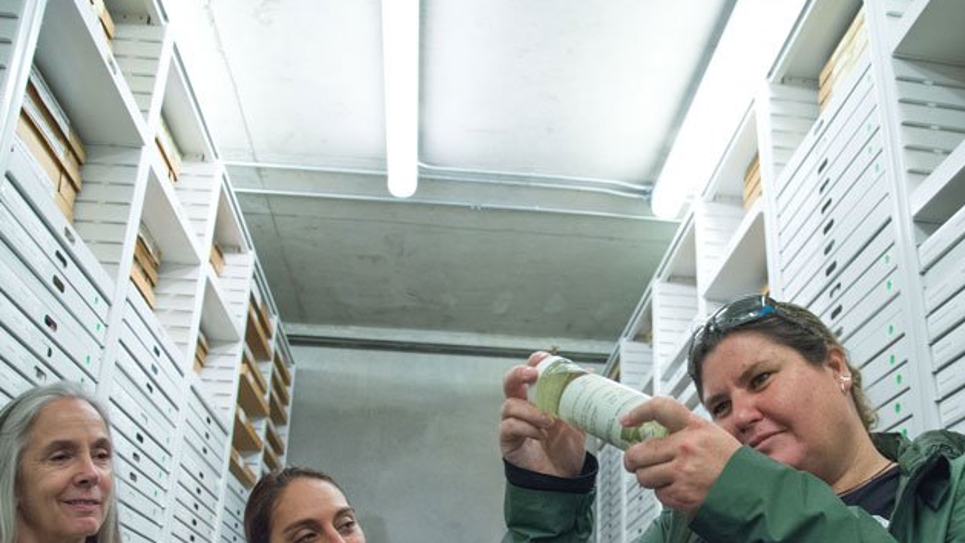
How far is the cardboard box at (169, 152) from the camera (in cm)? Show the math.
Edge pixels: (157, 122), (179, 176)
Physical size ~ 24.8 cm
Size in the image = sqrt((179 - 157)**2 + (176 - 122)**2) = 58 px
Focal length ~ 920 px
Depth = focal length * physical size / size in the image = 920 * 24.8 / 58 = 393.4 cm
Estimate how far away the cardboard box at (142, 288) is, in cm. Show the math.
Edge pixels: (132, 265), (155, 302)
Physical size ~ 17.2 cm
Size in the image = sqrt((155 - 132)**2 + (302 - 265)**2) = 44 px
Depth = focal length * physical size / size in the image = 920 * 17.2 / 44 = 359.6 cm
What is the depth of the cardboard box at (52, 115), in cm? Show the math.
Edge pixels: (28, 76), (82, 162)
Physical size ~ 30.8 cm
Size in the image = sqrt((82 - 28)**2 + (162 - 76)**2) = 102 px
Depth = focal length * physical size / size in the image = 920 * 30.8 / 102 = 277.8 cm
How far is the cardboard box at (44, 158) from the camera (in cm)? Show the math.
Edge pixels: (21, 113), (74, 206)
Physical size ~ 32.8 cm
Size in the image = sqrt((74 - 21)**2 + (206 - 113)**2) = 107 px
Depth = focal length * physical size / size in the image = 920 * 32.8 / 107 = 282.0 cm
